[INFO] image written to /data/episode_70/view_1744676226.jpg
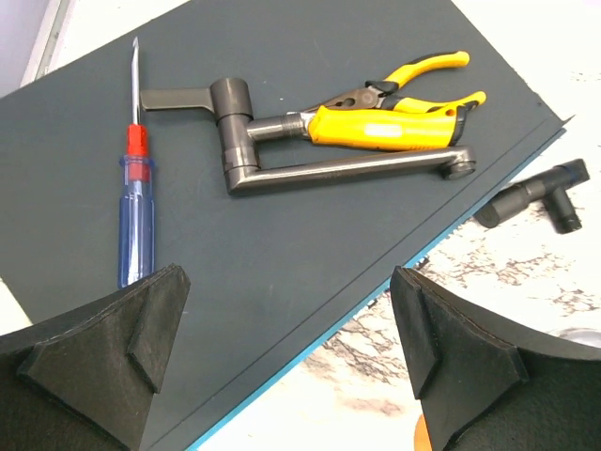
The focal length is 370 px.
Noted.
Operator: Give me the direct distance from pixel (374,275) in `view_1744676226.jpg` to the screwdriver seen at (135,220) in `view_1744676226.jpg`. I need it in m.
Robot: The distance of pixel (374,275) in `view_1744676226.jpg` from the screwdriver seen at (135,220) in `view_1744676226.jpg` is about 0.177 metres.
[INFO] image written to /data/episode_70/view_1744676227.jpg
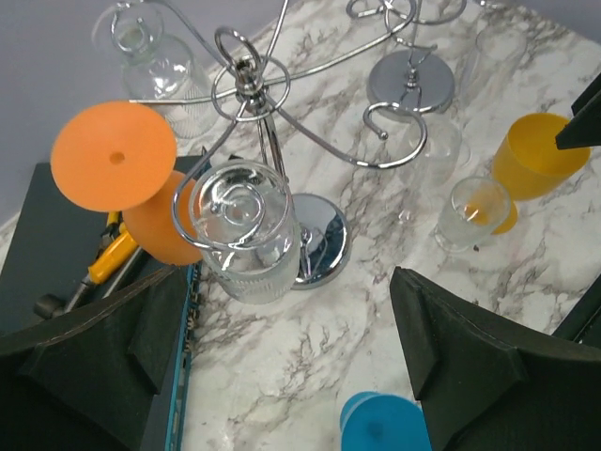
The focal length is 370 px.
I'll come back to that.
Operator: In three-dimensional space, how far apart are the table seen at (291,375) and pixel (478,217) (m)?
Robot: The vector from the table seen at (291,375) to pixel (478,217) has a length of 0.321 metres.
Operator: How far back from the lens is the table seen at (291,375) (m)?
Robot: By my estimate, the table seen at (291,375) is 0.487 metres from the camera.
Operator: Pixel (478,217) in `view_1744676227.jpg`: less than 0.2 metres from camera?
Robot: no
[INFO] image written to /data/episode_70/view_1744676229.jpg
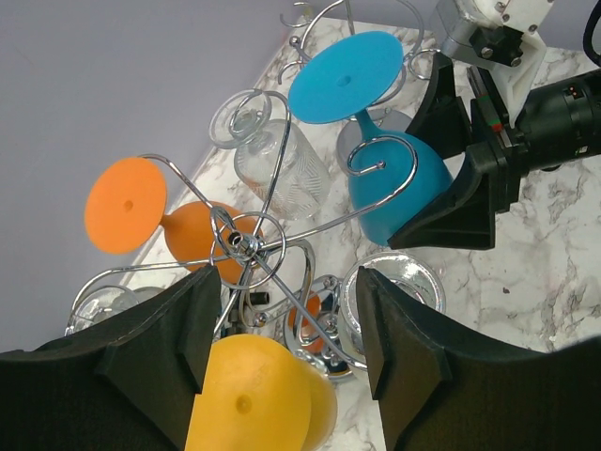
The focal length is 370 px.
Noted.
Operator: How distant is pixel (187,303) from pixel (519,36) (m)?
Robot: Pixel (519,36) and pixel (187,303) are 0.208 metres apart.
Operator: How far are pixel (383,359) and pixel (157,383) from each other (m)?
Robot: The straight-line distance between pixel (383,359) and pixel (157,383) is 0.061 metres.
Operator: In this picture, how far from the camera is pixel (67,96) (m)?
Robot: Pixel (67,96) lies at roughly 0.487 metres from the camera.
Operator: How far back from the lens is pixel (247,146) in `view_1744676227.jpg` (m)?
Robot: Pixel (247,146) in `view_1744676227.jpg` appears at a camera distance of 0.628 metres.
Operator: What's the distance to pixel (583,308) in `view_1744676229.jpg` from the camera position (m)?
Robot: In camera coordinates, pixel (583,308) in `view_1744676229.jpg` has a depth of 0.466 metres.
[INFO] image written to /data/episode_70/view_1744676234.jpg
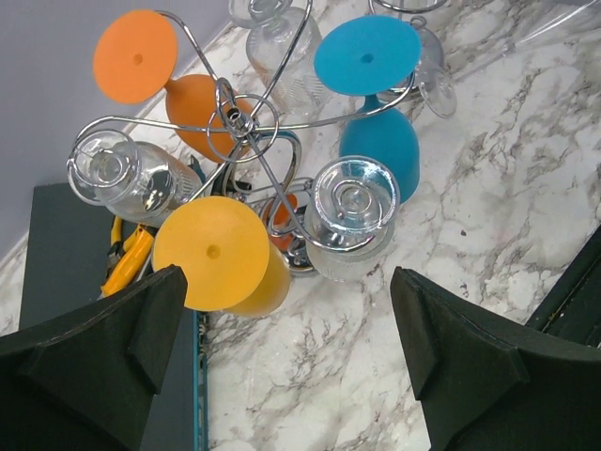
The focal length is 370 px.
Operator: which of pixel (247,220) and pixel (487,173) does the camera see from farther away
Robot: Comparing how far pixel (247,220) and pixel (487,173) are from the camera, the farther is pixel (487,173).
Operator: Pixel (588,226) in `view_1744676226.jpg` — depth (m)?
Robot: Pixel (588,226) in `view_1744676226.jpg` lies at roughly 0.364 metres from the camera.
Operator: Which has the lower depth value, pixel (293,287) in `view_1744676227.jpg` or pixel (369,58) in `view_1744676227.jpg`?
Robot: Between pixel (369,58) in `view_1744676227.jpg` and pixel (293,287) in `view_1744676227.jpg`, the nearer to the camera turns out to be pixel (293,287) in `view_1744676227.jpg`.
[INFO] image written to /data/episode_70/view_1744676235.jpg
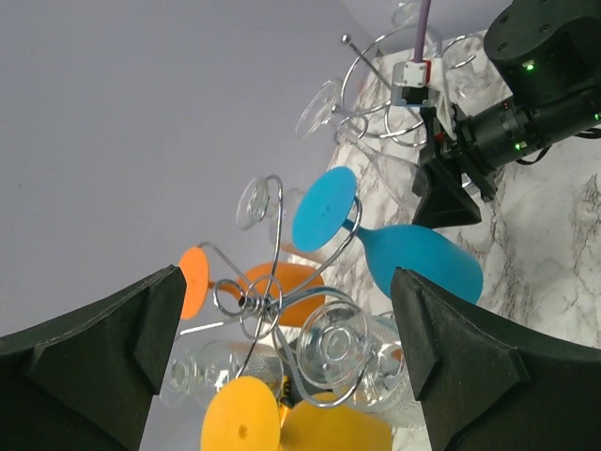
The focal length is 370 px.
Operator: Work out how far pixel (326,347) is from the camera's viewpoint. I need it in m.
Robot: Pixel (326,347) appears at a camera distance of 0.238 metres.
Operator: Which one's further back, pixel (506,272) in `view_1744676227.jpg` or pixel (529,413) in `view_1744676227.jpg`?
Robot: Given pixel (506,272) in `view_1744676227.jpg` and pixel (529,413) in `view_1744676227.jpg`, the farther one from the lens is pixel (506,272) in `view_1744676227.jpg`.
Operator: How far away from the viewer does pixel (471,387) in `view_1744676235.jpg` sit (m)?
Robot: From where the picture was taken, pixel (471,387) in `view_1744676235.jpg` is about 0.083 metres away.
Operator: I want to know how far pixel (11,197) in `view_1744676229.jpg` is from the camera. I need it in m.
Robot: The depth of pixel (11,197) in `view_1744676229.jpg` is 0.474 metres.
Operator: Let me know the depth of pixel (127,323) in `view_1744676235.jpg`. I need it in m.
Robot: The estimated depth of pixel (127,323) in `view_1744676235.jpg` from the camera is 0.103 metres.
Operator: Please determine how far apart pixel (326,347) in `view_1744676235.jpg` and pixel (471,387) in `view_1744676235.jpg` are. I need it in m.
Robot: The straight-line distance between pixel (326,347) in `view_1744676235.jpg` and pixel (471,387) in `view_1744676235.jpg` is 0.162 metres.
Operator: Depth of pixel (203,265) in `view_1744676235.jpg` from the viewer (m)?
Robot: Pixel (203,265) in `view_1744676235.jpg` appears at a camera distance of 0.370 metres.
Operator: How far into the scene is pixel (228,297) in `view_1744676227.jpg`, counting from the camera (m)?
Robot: The distance between the lens and pixel (228,297) in `view_1744676227.jpg` is 0.533 metres.
